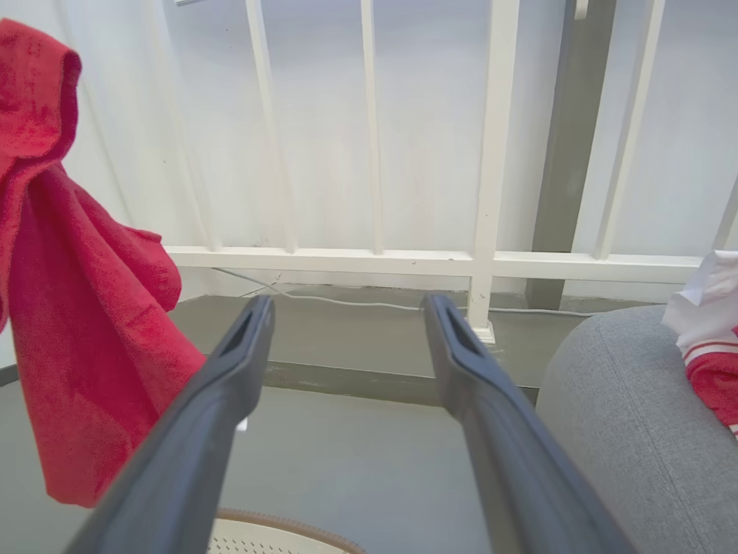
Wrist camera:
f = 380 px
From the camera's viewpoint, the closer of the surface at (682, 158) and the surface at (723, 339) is the surface at (723, 339).
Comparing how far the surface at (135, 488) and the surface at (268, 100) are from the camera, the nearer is the surface at (135, 488).
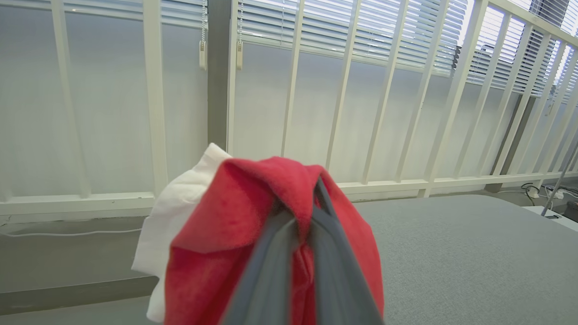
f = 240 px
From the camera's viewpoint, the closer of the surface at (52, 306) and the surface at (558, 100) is the surface at (52, 306).
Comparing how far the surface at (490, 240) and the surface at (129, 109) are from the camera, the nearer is the surface at (490, 240).
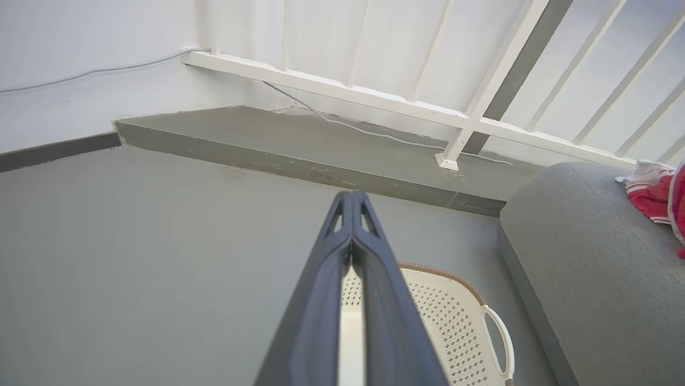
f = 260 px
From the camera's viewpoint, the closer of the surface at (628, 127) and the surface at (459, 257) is the surface at (459, 257).
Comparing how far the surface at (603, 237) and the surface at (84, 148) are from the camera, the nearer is the surface at (603, 237).
